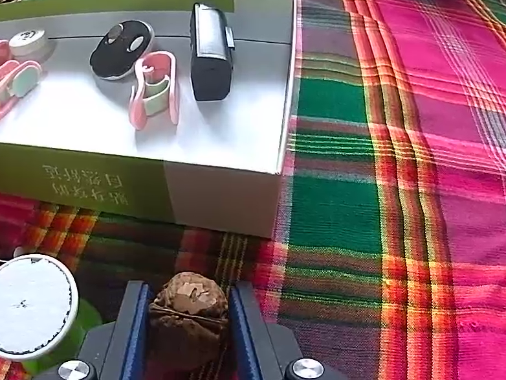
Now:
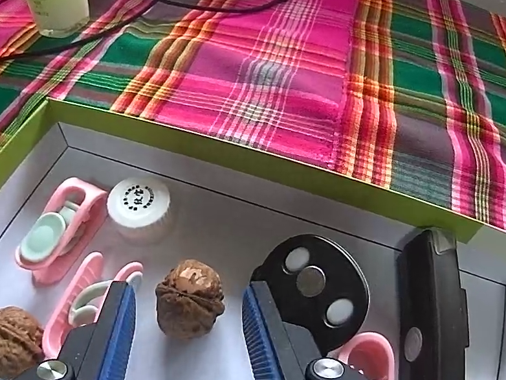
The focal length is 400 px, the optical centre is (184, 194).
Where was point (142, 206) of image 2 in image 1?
[29, 37]
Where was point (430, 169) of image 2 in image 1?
hidden
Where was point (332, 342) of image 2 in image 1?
[132, 58]
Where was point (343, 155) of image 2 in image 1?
hidden
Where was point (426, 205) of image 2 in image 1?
out of view
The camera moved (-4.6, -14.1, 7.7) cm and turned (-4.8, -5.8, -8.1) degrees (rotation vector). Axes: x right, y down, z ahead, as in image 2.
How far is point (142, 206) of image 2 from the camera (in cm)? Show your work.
Same point in image 1: (29, 37)
Lens distortion: too large to triangulate
Estimated depth: about 16.1 cm
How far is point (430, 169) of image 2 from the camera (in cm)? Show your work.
Same point in image 1: hidden, so can't triangulate
Estimated depth: about 18.0 cm
